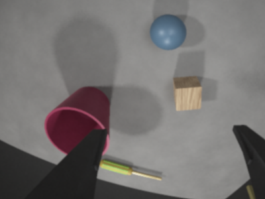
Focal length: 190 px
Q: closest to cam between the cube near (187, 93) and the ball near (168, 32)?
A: The ball
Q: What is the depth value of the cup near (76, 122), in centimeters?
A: 28.9cm
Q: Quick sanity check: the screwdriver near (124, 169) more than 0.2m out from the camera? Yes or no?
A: Yes
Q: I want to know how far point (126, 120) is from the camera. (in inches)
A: 12.0in
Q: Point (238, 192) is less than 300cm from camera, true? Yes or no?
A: Yes
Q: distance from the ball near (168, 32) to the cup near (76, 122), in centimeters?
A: 19.7cm
